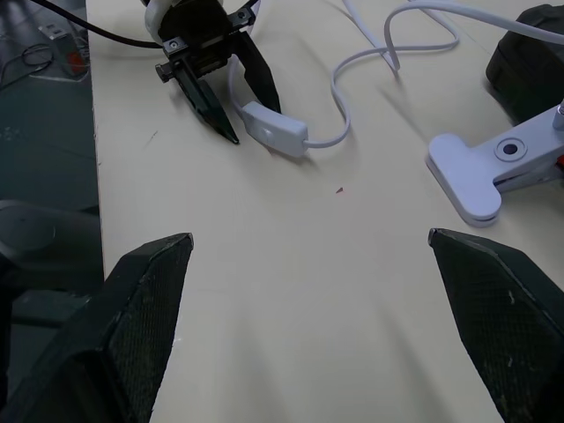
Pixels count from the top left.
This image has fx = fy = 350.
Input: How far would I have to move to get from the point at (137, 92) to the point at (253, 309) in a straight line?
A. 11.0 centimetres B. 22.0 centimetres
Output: B
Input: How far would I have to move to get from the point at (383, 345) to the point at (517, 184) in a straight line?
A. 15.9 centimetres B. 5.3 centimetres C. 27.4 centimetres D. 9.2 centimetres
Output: A
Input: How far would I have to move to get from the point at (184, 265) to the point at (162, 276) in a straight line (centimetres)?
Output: 1.8 centimetres
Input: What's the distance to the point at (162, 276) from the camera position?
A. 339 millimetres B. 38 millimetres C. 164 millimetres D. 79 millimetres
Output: D
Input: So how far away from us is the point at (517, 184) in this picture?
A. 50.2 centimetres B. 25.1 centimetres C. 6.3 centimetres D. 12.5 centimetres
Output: B
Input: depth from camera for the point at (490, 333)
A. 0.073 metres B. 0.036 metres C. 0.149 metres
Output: A
